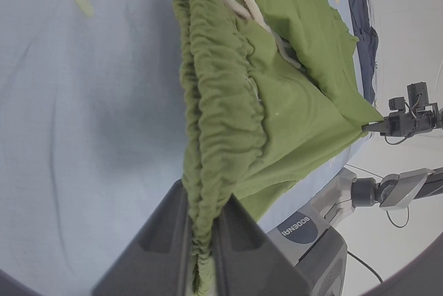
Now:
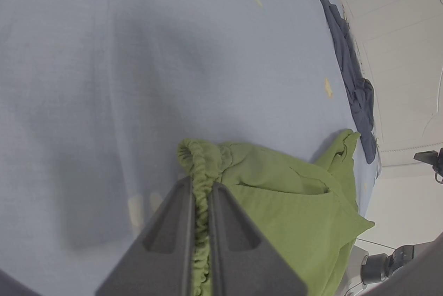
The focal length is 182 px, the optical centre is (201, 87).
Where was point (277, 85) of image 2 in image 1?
out of view
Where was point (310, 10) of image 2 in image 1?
out of view
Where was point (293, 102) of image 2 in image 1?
out of view
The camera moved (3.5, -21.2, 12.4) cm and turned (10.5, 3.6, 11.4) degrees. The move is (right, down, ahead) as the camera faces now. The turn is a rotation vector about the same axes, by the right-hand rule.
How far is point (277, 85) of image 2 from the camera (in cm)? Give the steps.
Match in image 1: out of view, so can't triangulate
Depth ≈ 17.6 cm
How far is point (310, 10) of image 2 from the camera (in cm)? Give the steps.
Match in image 1: out of view, so can't triangulate
Depth ≈ 33.7 cm
